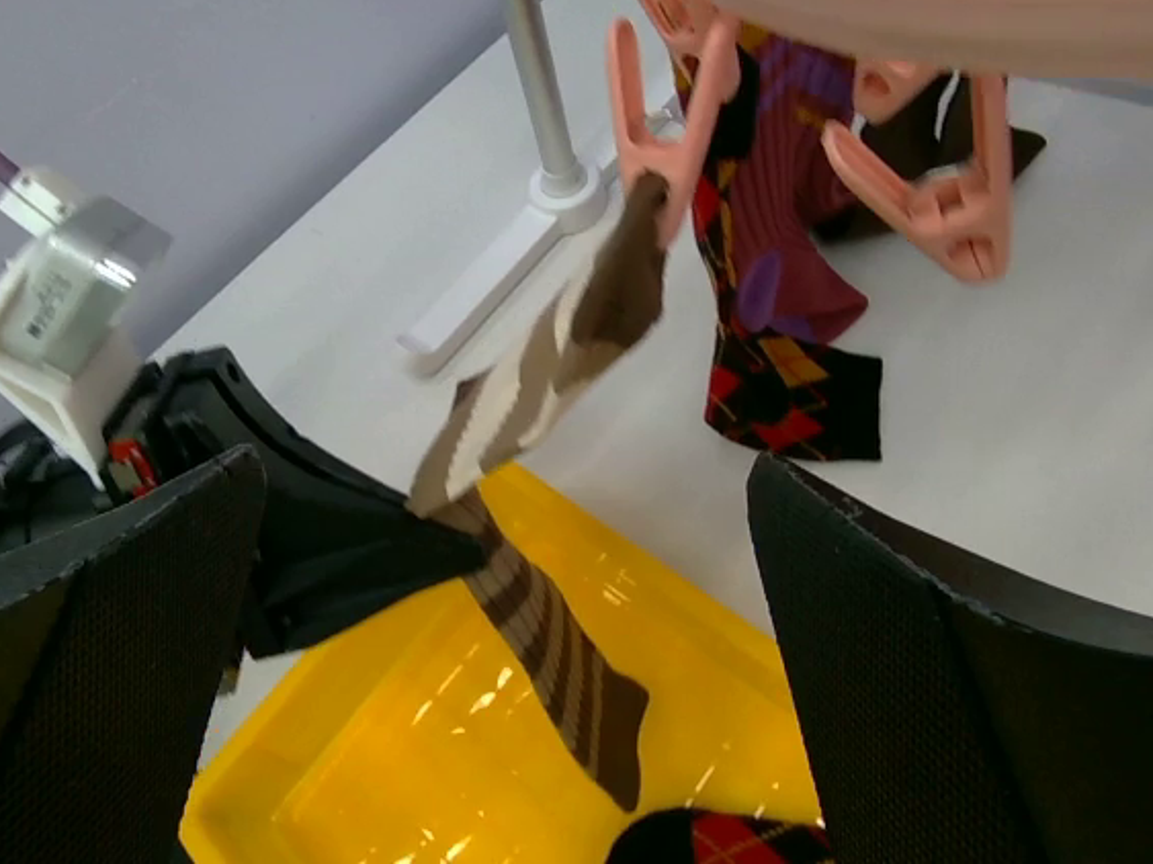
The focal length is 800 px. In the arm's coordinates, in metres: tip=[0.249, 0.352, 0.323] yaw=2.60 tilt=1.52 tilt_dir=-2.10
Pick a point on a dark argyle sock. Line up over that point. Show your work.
Dark argyle sock: at (674, 834)
Where the gripper would land: (707, 772)
Gap right in the picture ≈ -0.018 m
Gap up in the picture ≈ -0.026 m
Picture right, in the arm's axes = (cos(yaw), sin(yaw)) = (cos(2.60), sin(2.60)) = (-0.857, 0.516)
Picture up, in the arm's axes = (-sin(yaw), cos(yaw)) = (-0.516, -0.857)
Move = gap right × picture right + gap up × picture up = -0.018 × (-0.857, 0.516) + (-0.026) × (-0.516, -0.857) = (0.029, 0.013) m
New position = tip + move = (0.249, 0.352) + (0.029, 0.013) = (0.278, 0.365) m
Distance to move = √(0.029² + 0.013²) = 0.032 m
Already lined up (within 0.02 m)? 0.032 ≥ 0.02, so no
